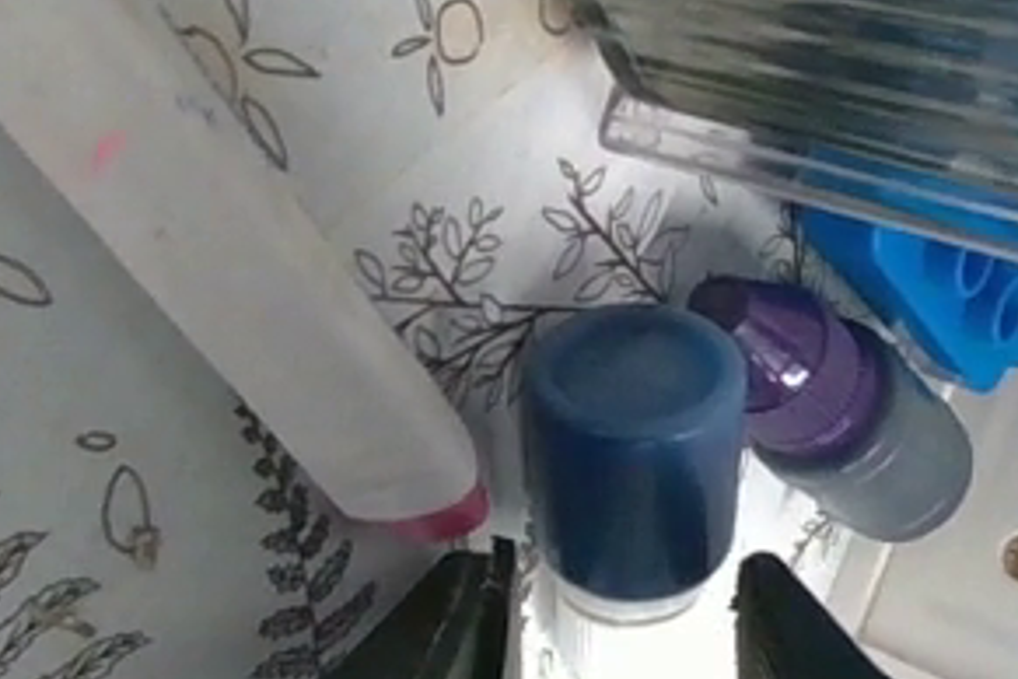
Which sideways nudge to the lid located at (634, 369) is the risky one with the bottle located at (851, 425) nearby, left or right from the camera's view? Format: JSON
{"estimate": "right"}
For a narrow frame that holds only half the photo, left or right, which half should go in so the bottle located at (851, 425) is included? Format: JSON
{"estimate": "right"}
